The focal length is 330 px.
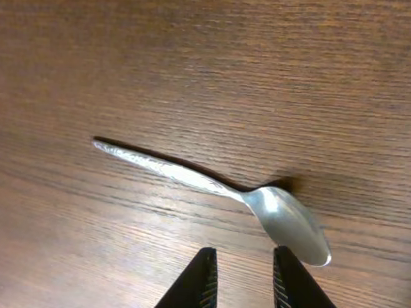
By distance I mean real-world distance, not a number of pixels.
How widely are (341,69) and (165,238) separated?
13.3cm

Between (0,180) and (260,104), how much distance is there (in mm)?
201

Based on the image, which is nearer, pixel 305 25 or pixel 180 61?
pixel 305 25

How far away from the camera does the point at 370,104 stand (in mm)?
110

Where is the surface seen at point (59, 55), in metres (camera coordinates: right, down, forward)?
(-0.071, -0.049, 0.169)

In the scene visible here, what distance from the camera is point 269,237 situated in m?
0.157

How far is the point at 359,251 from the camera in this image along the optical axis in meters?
0.137

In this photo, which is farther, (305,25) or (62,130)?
(62,130)

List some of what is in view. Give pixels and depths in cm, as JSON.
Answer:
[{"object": "loose silver spoon", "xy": [227, 191], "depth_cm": 15.4}]

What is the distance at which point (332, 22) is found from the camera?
0.345ft

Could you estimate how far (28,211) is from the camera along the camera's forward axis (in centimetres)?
24.4

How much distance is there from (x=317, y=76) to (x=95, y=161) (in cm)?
13.0

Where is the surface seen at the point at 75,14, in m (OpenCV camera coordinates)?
(-0.058, -0.063, 0.154)

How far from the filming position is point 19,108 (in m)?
0.200

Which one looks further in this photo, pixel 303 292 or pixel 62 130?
pixel 62 130

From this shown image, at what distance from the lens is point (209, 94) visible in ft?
0.456

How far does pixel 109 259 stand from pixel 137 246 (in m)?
0.033

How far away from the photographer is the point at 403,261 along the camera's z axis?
129 mm
